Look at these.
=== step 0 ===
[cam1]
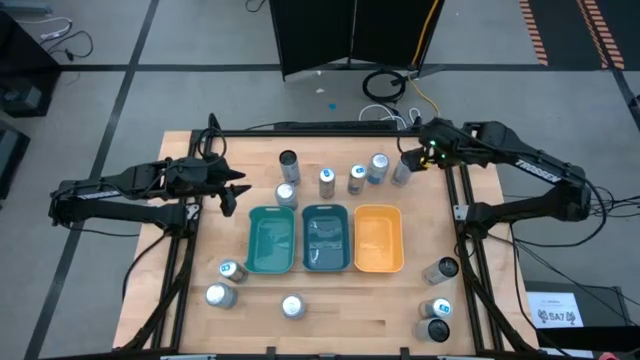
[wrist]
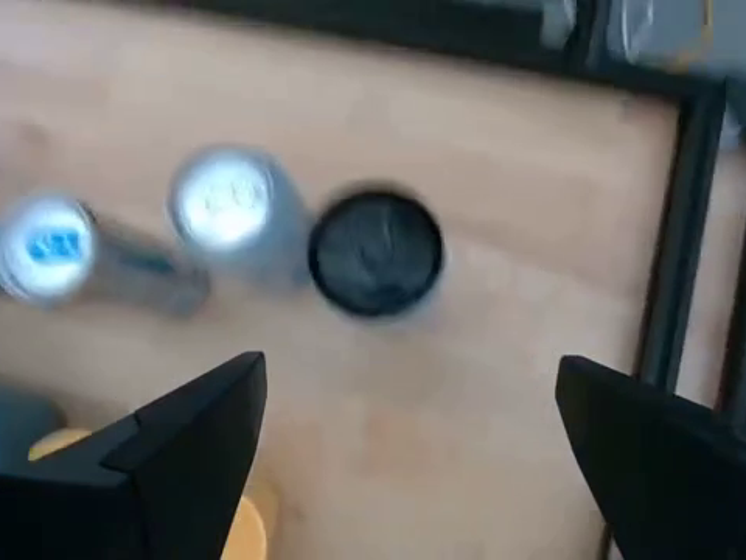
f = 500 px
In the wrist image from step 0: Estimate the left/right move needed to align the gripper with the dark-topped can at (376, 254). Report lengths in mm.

8 to the left

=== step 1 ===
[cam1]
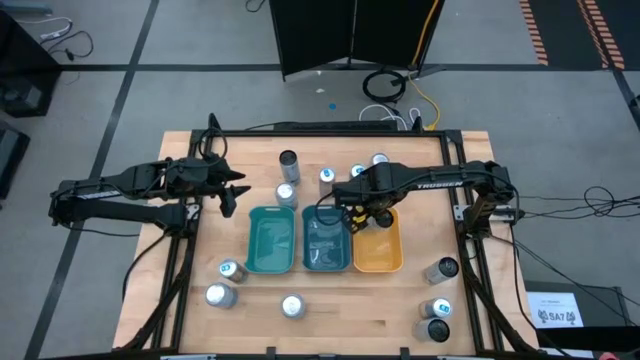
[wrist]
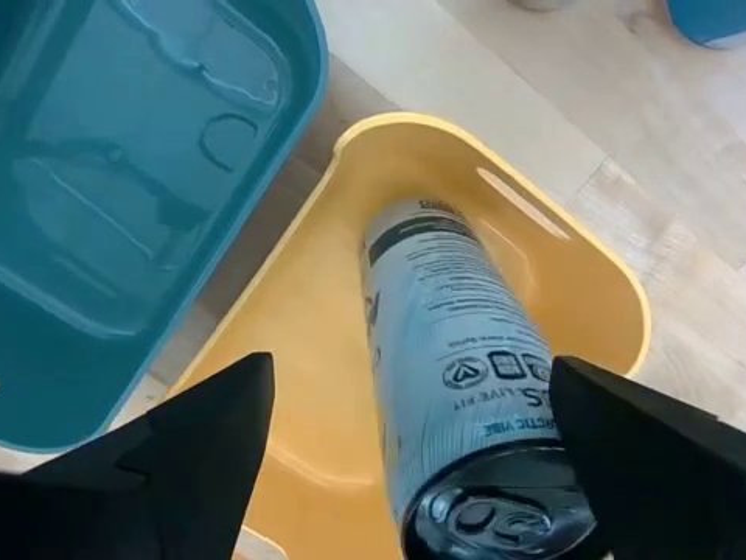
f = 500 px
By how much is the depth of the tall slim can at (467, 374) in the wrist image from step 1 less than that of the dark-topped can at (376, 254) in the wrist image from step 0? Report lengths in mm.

71

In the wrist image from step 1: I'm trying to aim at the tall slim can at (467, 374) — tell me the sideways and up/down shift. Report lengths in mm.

13 to the right / 6 down

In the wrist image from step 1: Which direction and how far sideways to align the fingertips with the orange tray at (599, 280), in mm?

81 to the right

